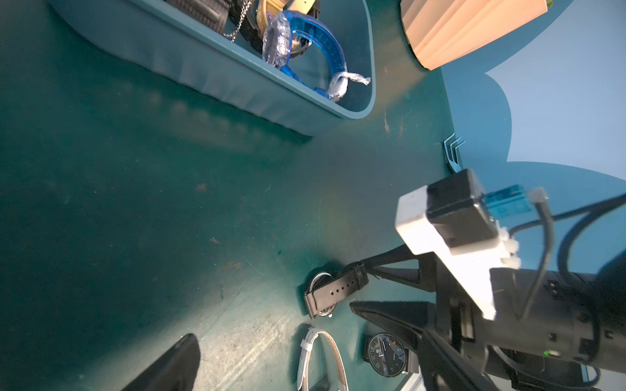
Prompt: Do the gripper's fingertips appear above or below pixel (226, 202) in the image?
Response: below

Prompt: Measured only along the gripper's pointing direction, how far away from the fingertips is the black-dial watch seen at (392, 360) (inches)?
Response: 3.0

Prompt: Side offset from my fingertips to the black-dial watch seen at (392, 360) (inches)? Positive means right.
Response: 3.4

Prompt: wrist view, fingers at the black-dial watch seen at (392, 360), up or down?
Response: down

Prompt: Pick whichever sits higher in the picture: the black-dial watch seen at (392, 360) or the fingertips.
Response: the fingertips

